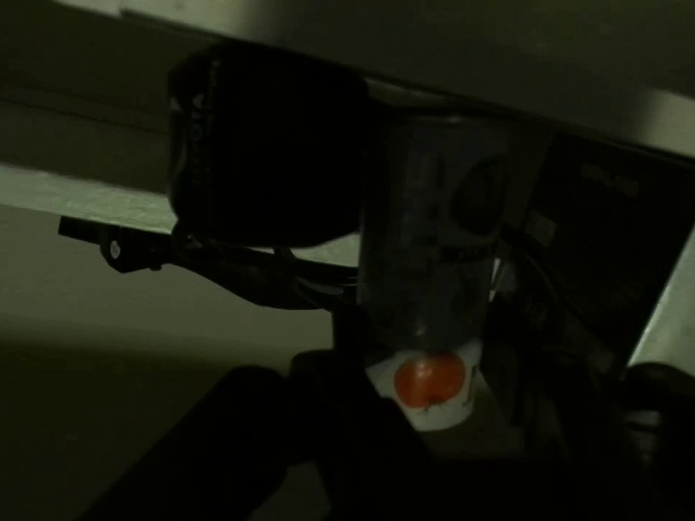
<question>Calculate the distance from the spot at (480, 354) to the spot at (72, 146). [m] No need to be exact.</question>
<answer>I'd say 0.26 meters.</answer>
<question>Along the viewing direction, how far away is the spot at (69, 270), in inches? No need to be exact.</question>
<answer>Close to 20 inches.</answer>
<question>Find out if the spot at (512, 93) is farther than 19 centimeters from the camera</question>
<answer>nope</answer>
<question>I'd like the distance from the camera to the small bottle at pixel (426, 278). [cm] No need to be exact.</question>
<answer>Depth: 14 centimeters.</answer>
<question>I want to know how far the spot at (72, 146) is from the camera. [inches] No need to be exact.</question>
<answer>Maybe 12 inches.</answer>
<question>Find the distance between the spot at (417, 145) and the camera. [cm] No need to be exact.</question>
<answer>Depth: 13 centimeters.</answer>
